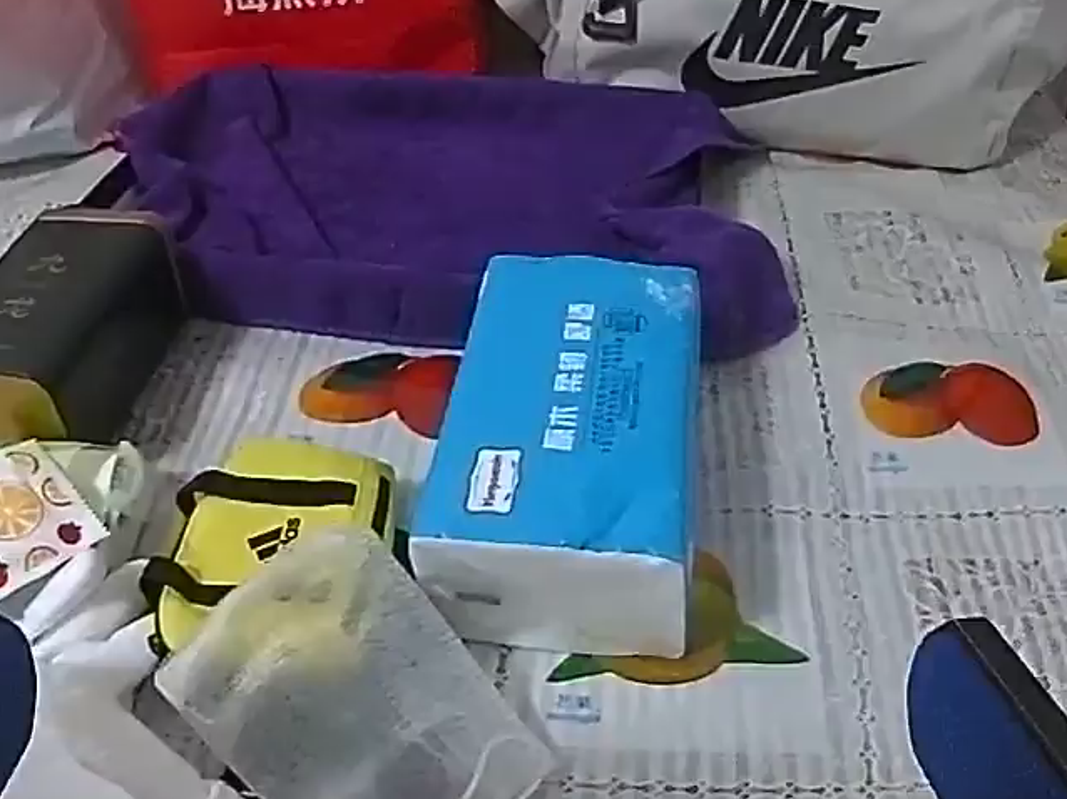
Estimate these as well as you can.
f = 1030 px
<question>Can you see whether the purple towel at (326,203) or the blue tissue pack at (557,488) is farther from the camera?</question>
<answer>the purple towel</answer>
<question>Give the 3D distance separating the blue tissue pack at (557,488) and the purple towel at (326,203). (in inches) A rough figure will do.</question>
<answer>approx. 12 in</answer>
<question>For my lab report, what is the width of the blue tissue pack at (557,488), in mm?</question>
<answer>approx. 86 mm</answer>
